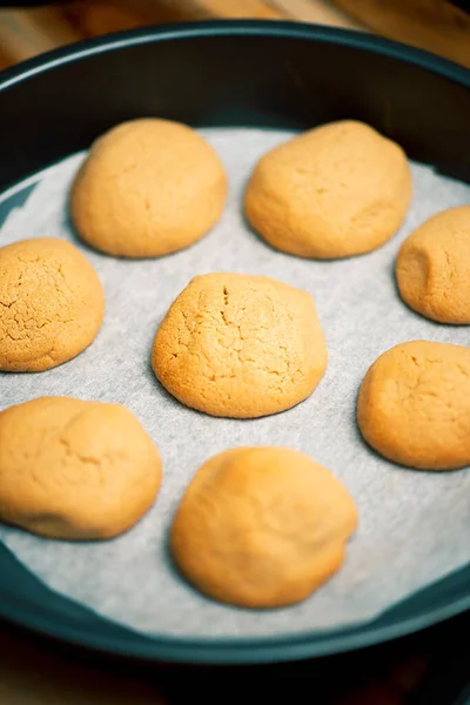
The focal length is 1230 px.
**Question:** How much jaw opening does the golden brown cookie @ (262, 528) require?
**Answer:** About 6.3 centimetres.

